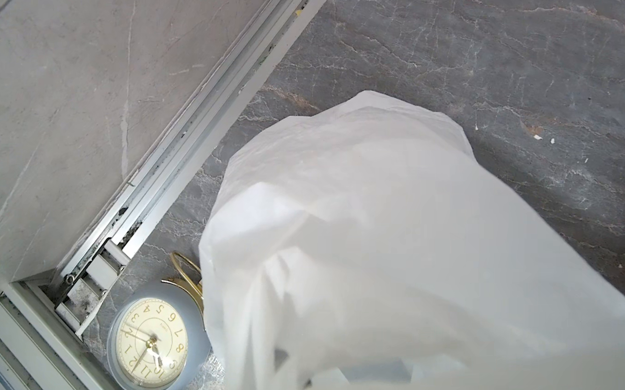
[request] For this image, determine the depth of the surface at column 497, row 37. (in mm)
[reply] 358
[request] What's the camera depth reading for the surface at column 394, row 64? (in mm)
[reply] 351
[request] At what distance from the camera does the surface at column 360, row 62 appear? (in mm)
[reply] 350
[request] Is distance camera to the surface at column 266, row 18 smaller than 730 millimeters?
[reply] Yes.
